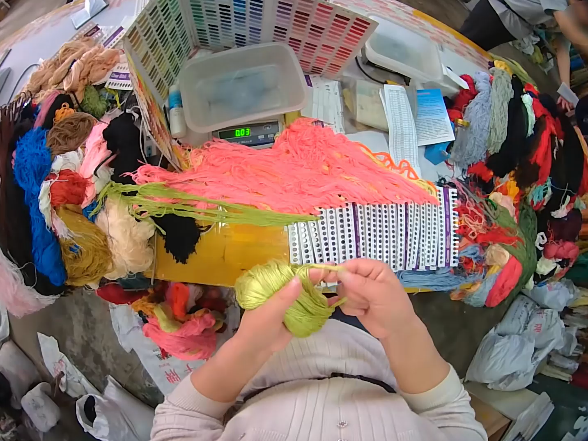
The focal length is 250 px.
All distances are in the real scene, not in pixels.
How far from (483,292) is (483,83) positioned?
2.485ft

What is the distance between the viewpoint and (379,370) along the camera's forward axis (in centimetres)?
34.8

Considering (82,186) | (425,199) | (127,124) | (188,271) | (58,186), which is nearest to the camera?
(58,186)

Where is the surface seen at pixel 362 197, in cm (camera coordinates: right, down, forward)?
(17.4, -5.7, 62.6)

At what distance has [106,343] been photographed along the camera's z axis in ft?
3.371

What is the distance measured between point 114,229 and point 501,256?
46.70 inches

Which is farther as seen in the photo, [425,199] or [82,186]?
[425,199]

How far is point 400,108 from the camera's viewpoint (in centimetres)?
66.2

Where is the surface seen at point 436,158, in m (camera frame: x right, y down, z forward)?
(0.467, -0.196, 0.713)

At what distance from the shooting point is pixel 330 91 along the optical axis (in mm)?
664

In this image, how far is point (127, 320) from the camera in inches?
41.72

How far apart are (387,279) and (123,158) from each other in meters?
0.574

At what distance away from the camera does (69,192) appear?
1.192 feet

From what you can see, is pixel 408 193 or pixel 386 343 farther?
pixel 408 193

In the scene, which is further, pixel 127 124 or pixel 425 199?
pixel 425 199

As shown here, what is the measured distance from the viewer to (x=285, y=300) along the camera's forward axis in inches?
9.11

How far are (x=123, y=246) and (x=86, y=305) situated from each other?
1068mm

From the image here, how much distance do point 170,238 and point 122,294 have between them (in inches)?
17.97

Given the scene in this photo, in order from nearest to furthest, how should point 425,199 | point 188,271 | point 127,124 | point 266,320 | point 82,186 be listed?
point 266,320 < point 82,186 < point 127,124 < point 188,271 < point 425,199

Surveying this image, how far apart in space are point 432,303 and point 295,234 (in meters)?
1.189

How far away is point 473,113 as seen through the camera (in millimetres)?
636

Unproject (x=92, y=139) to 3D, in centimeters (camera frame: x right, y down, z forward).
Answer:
(-48.4, -19.7, 44.5)

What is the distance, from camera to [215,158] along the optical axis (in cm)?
59.2
